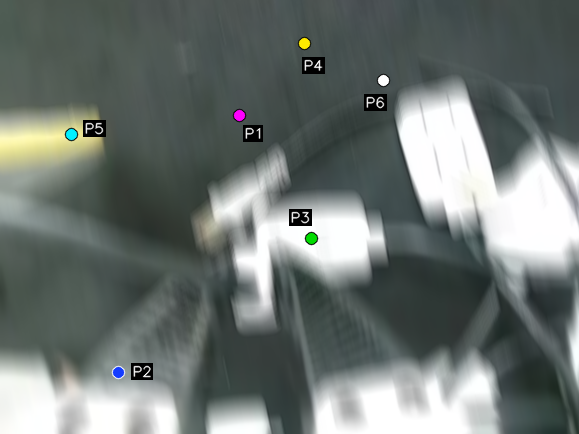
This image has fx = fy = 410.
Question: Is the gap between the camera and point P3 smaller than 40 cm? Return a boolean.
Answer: true

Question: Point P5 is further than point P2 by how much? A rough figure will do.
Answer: 7 cm

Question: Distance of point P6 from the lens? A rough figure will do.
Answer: 21 cm

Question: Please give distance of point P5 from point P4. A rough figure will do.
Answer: 13 cm

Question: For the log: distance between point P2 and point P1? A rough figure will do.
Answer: 16 cm

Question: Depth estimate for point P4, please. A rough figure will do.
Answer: 22 cm

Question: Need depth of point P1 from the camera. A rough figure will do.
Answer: 22 cm

